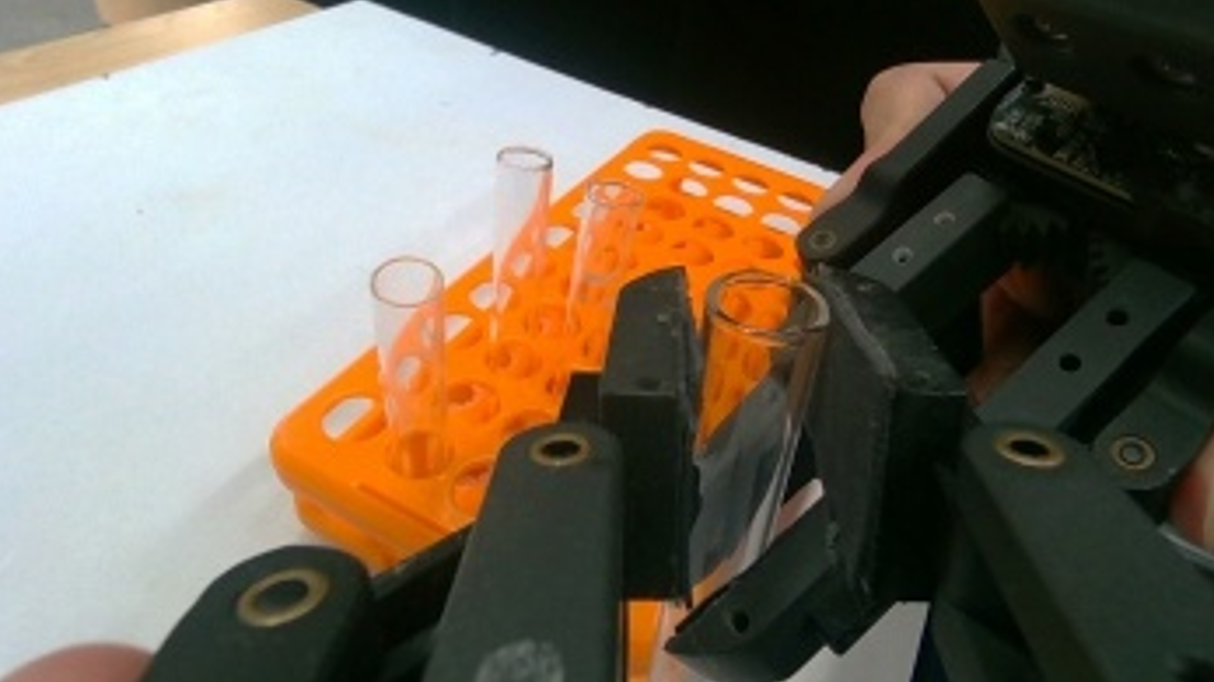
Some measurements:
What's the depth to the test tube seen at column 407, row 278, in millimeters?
162 mm
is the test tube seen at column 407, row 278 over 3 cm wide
No
